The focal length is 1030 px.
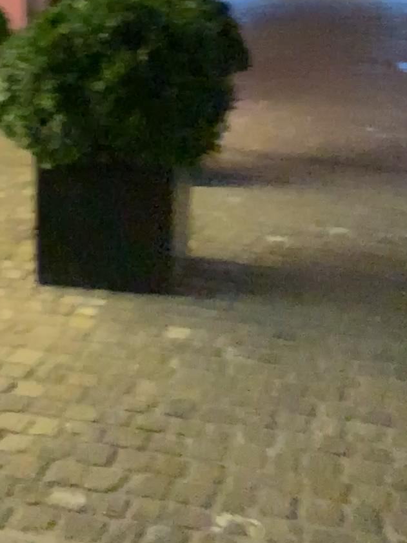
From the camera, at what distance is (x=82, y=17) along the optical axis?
11.3ft

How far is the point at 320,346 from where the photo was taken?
10.7 ft

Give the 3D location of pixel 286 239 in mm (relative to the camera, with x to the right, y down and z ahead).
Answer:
(345, -133, 4310)

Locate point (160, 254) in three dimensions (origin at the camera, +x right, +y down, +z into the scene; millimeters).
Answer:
(-149, -60, 3584)

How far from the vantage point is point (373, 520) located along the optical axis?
2323 mm

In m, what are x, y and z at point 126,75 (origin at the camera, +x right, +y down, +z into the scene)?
(-0.25, -0.63, 3.28)

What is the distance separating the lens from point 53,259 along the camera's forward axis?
366cm

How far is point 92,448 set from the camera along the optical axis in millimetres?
2573

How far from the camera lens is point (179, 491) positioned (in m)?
2.40

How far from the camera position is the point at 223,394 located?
2.91 m

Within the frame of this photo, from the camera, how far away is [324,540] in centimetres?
224

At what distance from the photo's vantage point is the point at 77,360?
3064mm
